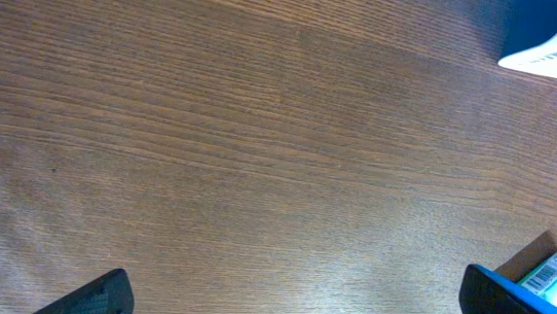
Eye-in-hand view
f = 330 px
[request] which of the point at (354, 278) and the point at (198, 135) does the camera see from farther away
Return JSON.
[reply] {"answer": "point at (354, 278)"}
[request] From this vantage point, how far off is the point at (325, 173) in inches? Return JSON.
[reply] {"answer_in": 9.6}
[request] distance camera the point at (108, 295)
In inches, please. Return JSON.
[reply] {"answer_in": 3.4}
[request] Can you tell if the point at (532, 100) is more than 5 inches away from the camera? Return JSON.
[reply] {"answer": true}
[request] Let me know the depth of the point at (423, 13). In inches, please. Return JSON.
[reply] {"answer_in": 9.1}
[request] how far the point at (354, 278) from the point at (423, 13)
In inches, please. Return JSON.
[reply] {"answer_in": 8.1}
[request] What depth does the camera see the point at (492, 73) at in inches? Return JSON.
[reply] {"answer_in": 9.7}
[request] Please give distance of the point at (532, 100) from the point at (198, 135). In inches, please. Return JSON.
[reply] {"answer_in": 10.3}
